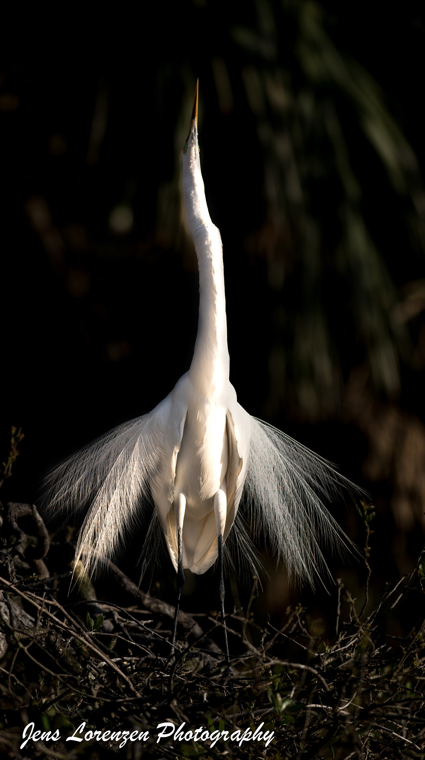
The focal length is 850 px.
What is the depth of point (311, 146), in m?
1.660
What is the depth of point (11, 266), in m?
1.824
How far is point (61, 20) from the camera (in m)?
1.684
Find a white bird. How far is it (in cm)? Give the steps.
Location: (200, 451)
Edges: (196, 91), (228, 661)
Span in the image = sqrt((228 - 196)^2 + (661 - 91)^2) = 571 px
True span: about 100.0 cm
Distance = focal length * true span / span in the image = 850 * 100.0 / 571 = 148.9 cm
